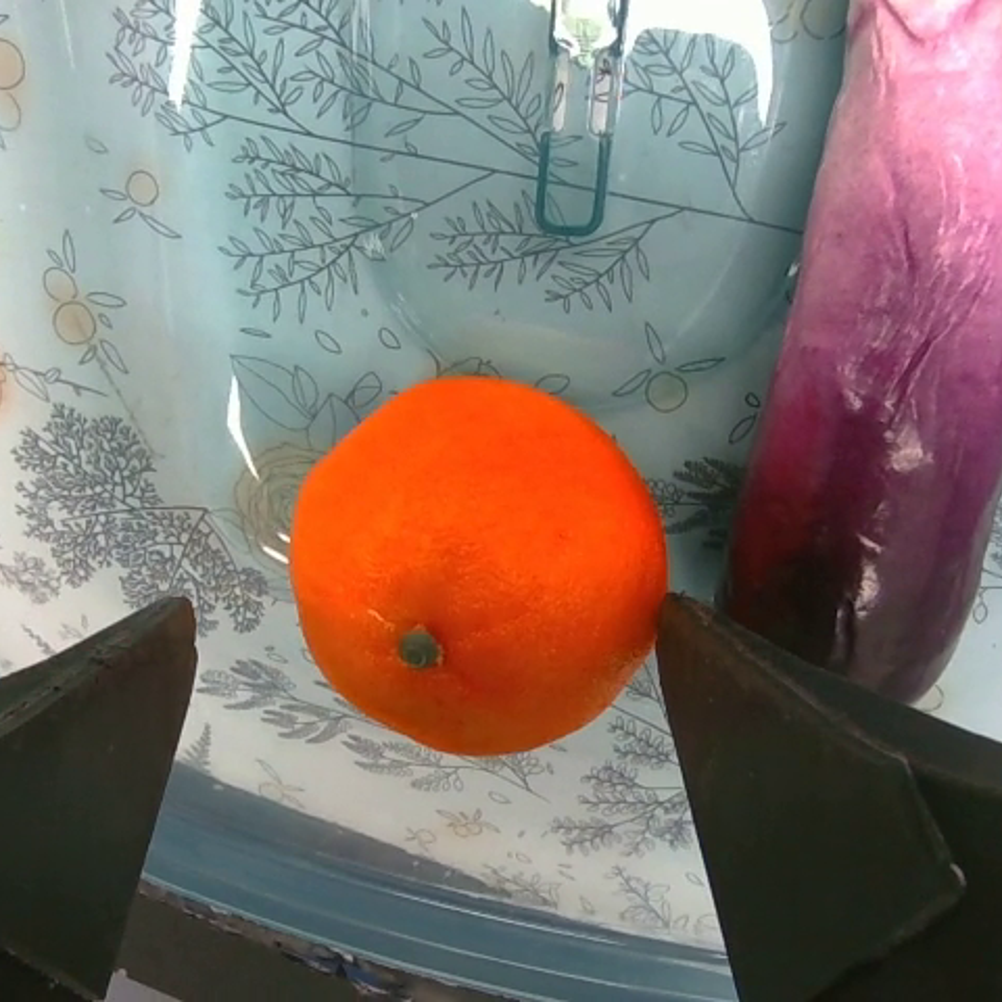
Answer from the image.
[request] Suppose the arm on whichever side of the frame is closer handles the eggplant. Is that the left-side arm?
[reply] no
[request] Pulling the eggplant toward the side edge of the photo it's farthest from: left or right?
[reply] left
